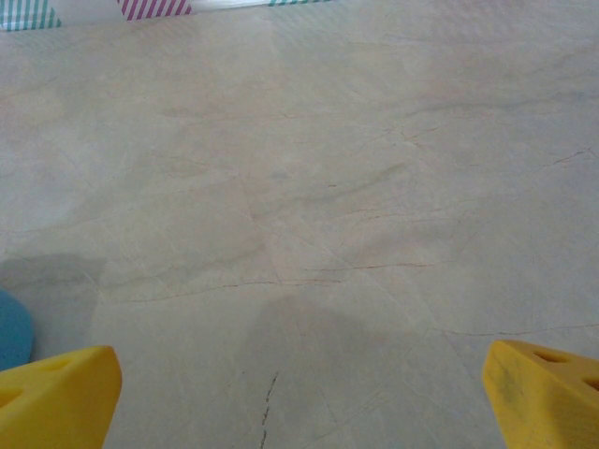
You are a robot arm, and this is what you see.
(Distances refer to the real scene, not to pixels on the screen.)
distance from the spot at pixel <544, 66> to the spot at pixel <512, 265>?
17.8 centimetres.
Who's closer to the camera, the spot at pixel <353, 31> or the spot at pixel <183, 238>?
The spot at pixel <183, 238>.
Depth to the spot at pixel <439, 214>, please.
19.5 centimetres.
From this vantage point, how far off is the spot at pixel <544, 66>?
26.1 centimetres.
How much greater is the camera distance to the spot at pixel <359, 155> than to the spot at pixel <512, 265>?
6.0 centimetres.
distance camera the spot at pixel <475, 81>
26.2 centimetres.
